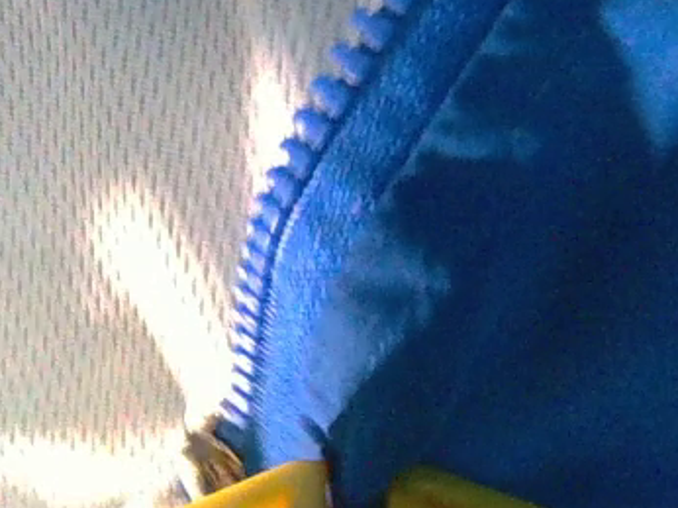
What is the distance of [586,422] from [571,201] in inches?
1.13

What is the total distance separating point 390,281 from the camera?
9.4cm

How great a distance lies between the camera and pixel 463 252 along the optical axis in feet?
0.304

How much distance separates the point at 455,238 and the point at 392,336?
0.014 metres

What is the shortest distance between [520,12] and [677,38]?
0.059 feet

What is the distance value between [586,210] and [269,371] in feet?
0.155

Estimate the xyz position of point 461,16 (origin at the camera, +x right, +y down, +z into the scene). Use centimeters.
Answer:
(1.5, -2.8, 9.0)

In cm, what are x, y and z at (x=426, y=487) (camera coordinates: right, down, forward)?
(0.9, 2.5, 8.3)

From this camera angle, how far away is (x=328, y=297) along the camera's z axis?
0.097 m

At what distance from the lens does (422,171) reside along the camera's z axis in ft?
0.294

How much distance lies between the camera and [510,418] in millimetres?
98

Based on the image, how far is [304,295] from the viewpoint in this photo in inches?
3.94

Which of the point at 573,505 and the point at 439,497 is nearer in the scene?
the point at 439,497

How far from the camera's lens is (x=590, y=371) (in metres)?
0.098

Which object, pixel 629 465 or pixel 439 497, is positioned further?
pixel 629 465

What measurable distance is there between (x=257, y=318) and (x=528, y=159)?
0.140ft

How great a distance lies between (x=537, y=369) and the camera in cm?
9.8

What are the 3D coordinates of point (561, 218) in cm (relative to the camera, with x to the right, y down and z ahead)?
(2.7, -0.4, 9.4)

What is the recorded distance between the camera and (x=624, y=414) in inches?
3.88
